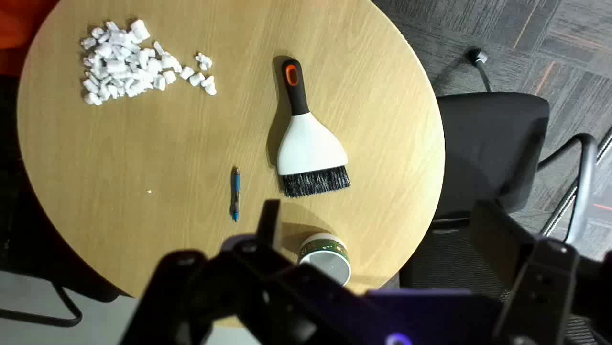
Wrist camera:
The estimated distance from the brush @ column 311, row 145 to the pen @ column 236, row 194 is 208 mm.
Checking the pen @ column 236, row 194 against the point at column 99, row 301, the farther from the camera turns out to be the point at column 99, row 301.
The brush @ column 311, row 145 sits 740 mm from the camera.
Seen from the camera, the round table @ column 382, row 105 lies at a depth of 702 mm.
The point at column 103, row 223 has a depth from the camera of 843 mm.
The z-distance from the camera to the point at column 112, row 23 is 631 mm.
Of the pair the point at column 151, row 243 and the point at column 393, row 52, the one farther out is the point at column 151, row 243.
